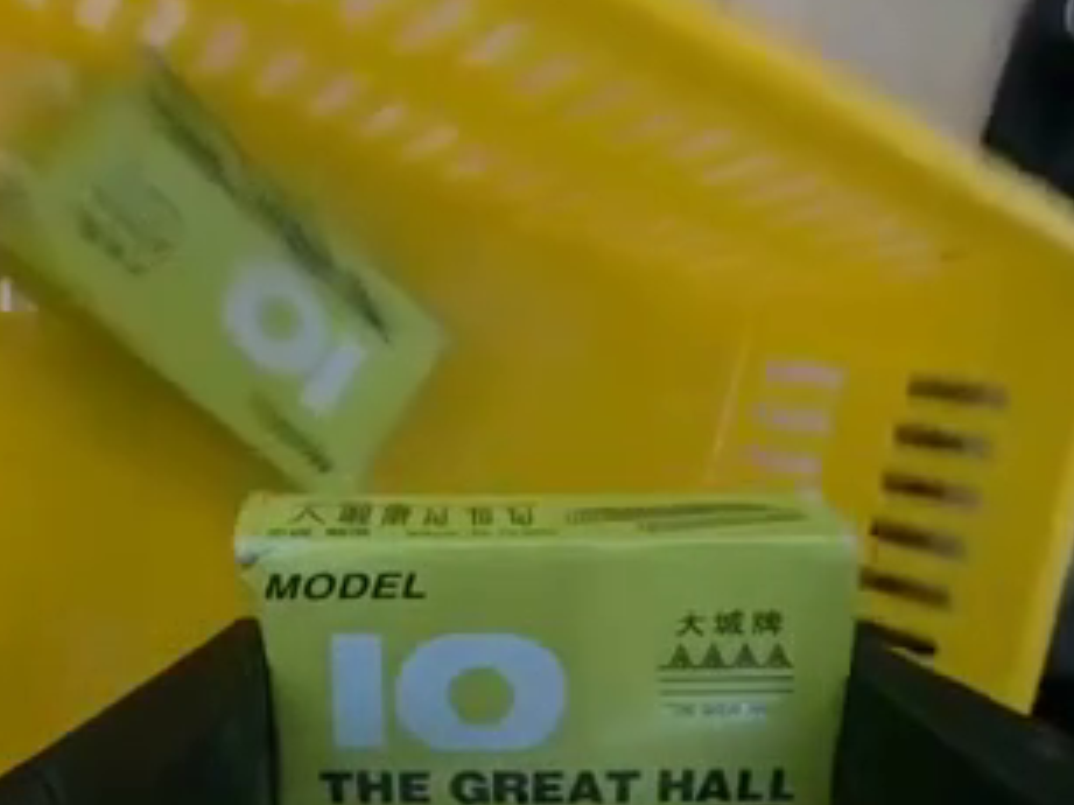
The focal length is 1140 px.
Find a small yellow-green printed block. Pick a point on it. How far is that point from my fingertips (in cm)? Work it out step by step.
Where the fingertips would meet: pixel (545, 675), depth ≈ 11.0 cm
Small yellow-green printed block: pixel (138, 225), depth ≈ 12.1 cm
Forward = object depth - fingertip depth = 12.1 - 11.0 = 1.1 cm
Right of the fingertips ≈ -4.3 cm
Down from the fingertips ≈ -4.6 cm
Straight-line distance = √(forward² + right² + down²) = √(1.1² + (-4.3)² + (-4.6)²) = 6.4 cm
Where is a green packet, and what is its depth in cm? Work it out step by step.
Position in the image: (557, 659)
Edges: (271, 661), (848, 661)
Size in pixels = 848 - 271 = 577 px
Actual size ≈ 4.8 cm
Depth = focal length · actual size / size in pixels = 1140 · 4.8 / 577 = 9.5 cm
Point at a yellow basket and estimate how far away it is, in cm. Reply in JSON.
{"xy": [760, 295], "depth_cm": 17.8}
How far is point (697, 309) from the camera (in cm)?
18.2
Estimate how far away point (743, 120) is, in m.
0.127
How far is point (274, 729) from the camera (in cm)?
9.6
